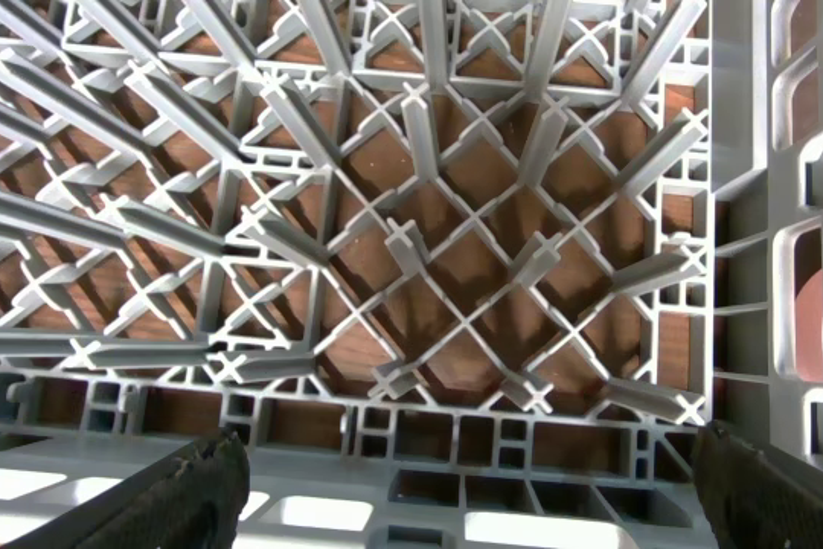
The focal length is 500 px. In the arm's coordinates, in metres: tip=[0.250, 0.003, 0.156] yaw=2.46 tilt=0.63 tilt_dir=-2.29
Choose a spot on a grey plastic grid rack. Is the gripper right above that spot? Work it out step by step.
Grey plastic grid rack: at (67, 52)
Spot straight below the gripper: (453, 394)
Offset right in the image ≈ -0.219 m
Offset up in the image ≈ 0.186 m
Image right, in the arm's axes = (cos(yaw), sin(yaw)) = (cos(2.46), sin(2.46)) = (-0.777, 0.630)
Image up, in the arm's axes = (-sin(yaw), cos(yaw)) = (-0.630, -0.777)
Move = offset right × image right + offset up × image up = -0.219 × (-0.777, 0.630) + 0.186 × (-0.630, -0.777) = (0.053, -0.282) m
Target = tip + move = (0.250, 0.003) + (0.053, -0.282) = (0.303, -0.279) m
Distance to move = √(0.053² + (-0.282)²) = 0.287 m
Lined up (within 0.02 m)? 0.287 ≥ 0.02, so no
